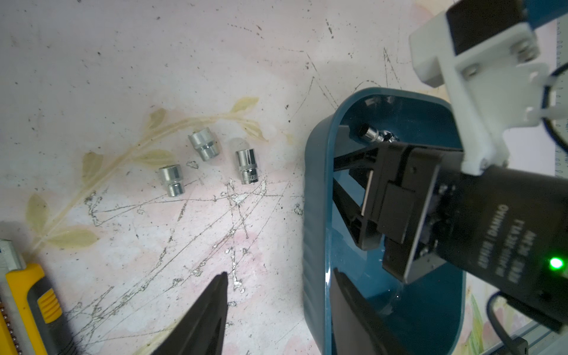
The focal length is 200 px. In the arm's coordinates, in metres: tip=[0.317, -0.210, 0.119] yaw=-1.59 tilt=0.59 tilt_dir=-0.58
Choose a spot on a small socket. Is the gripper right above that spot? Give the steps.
Small socket: at (170, 173)
Going straight down, the gripper lands at: (244, 231)
Error right in the image ≈ -0.061 m
Error up in the image ≈ 0.053 m
Image right, in the arm's axes = (cos(yaw), sin(yaw)) = (cos(-1.59), sin(-1.59)) = (-0.019, -1.000)
Image up, in the arm's axes = (-sin(yaw), cos(yaw)) = (1.000, -0.019)
Move = error right × image right + error up × image up = -0.061 × (-0.019, -1.000) + 0.053 × (1.000, -0.019) = (0.054, 0.060) m
Goal = tip + move = (0.317, -0.210) + (0.054, 0.060) = (0.371, -0.150) m
Length of the move = √(0.054² + 0.060²) = 0.081 m
Lined up (within 0.02 m)? 0.081 ≥ 0.02, so no
